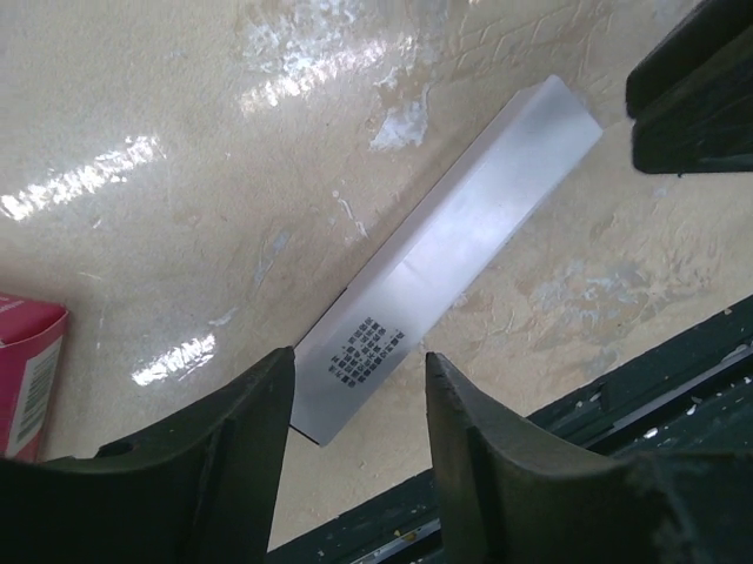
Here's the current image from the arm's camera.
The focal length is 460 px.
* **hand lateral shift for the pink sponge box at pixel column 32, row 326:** left by 4.0 in
